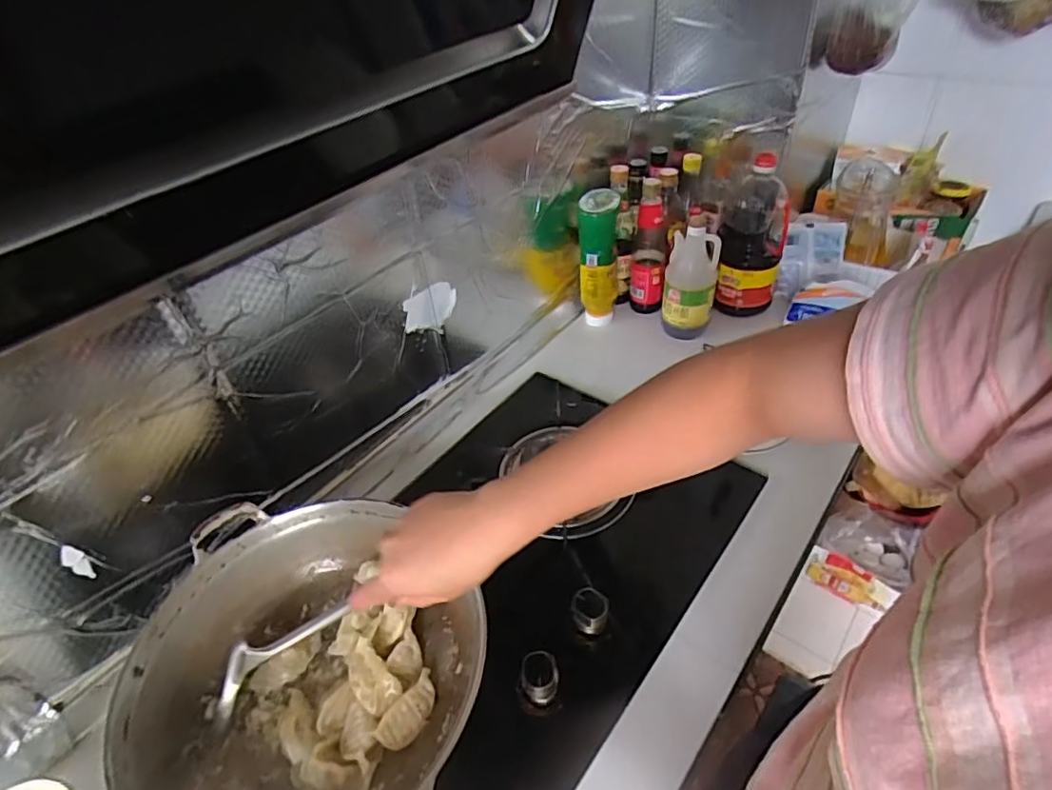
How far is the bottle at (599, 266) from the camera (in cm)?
104.0
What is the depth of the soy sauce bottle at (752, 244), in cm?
102.0
